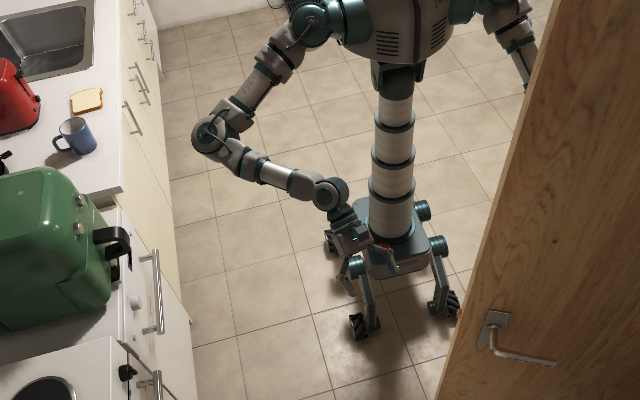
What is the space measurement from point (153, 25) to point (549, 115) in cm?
337.2

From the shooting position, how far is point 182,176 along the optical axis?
2732 millimetres

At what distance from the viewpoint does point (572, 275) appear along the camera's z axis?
2.691 feet

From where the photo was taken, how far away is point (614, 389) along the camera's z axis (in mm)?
1108

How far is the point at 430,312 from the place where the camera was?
2.07 metres

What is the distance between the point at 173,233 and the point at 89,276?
109.8cm

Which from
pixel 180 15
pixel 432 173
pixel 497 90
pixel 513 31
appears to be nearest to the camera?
pixel 513 31

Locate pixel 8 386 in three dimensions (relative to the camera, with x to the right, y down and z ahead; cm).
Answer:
(-68.9, 41.3, 111.6)

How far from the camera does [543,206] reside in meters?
0.71

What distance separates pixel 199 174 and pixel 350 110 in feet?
3.10

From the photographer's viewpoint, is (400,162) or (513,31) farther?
(400,162)

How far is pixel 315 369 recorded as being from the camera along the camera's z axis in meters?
2.01

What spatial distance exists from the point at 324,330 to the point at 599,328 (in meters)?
1.32

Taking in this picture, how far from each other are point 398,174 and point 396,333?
2.583 feet

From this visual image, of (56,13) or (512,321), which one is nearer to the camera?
(512,321)

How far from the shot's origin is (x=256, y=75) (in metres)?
1.17

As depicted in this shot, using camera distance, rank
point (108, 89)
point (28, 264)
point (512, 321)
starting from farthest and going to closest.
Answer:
point (108, 89)
point (28, 264)
point (512, 321)

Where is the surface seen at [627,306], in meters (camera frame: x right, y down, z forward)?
(0.520, 0.180, 0.852)

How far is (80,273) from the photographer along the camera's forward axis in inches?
45.74

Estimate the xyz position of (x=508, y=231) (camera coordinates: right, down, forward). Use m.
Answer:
(0.288, 0.048, 0.771)

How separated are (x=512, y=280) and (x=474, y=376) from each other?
1.524 ft

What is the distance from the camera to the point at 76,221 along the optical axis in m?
1.18

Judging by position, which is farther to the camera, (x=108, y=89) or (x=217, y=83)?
(x=217, y=83)
